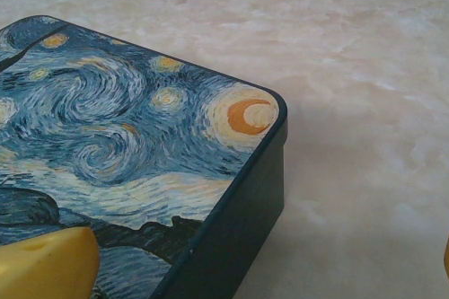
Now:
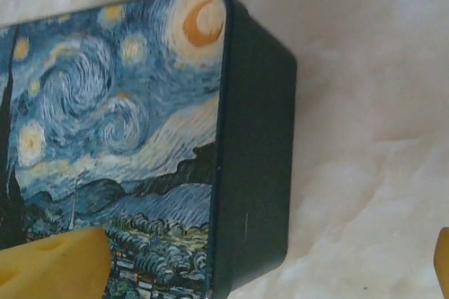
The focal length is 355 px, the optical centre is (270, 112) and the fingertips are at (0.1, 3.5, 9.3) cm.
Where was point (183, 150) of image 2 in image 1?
[160, 212]
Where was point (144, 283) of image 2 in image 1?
out of view
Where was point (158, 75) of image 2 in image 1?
[179, 132]
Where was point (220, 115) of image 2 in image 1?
[224, 199]
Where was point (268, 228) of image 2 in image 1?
out of view
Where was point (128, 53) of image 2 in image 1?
[161, 99]
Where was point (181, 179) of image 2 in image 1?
[139, 241]
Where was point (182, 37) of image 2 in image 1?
[224, 114]
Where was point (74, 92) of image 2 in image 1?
[79, 100]
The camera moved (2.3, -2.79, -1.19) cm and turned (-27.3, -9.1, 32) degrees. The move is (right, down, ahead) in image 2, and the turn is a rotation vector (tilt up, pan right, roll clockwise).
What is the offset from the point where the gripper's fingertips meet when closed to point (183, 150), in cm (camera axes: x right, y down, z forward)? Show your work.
In image 1: (160, 212)
Lens distortion: small
Corrected for the turn = (160, 212) rotated by (27.3, 9.1, -32) degrees = (240, 72)
Disparity in y = 72 - 150 = -78 px
Pixels from centre = 72 - 112 = -40 px
Depth = (focal length * move down - pixels from centre * move ahead) / disparity = (355 * (-2.79) - (-40) * (-1.19)) / (-78) = (-990.45 - 47.6) / (-78) = -1038.05 / (-78) = 13.3 cm
Right of the camera = (x - centre x) * depth / focal length = (183 - 270) * 13.3 / 355 = -3.3 cm
Down from the camera = (y - centre y) * depth / focal length = (150 - 112) * 13.3 / 355 = 1.4 cm
From the fingertips = (right, down, depth) - fingertips = (-3.3, 1.4, 13.3) - (0.1, 3.5, 9.3) = (-3.4, -2.1, 4.0) cm
Between the fingers? no
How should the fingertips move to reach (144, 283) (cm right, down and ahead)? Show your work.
In image 1: out of view, so can't triangulate
Depth ~ 13.2 cm
Right of the camera = (x - centre x) * depth / focal length = (144 - 270) * 13.2 / 355 = -4.7 cm
Down from the camera = (y - centre y) * depth / focal length = (283 - 112) * 13.2 / 355 = 6.4 cm
From the fingertips = (right, down, depth) - fingertips = (-4.7, 6.4, 13.2) - (0.1, 3.5, 9.3) = (-4.8, 2.9, 3.9) cm
Between the fingers? no
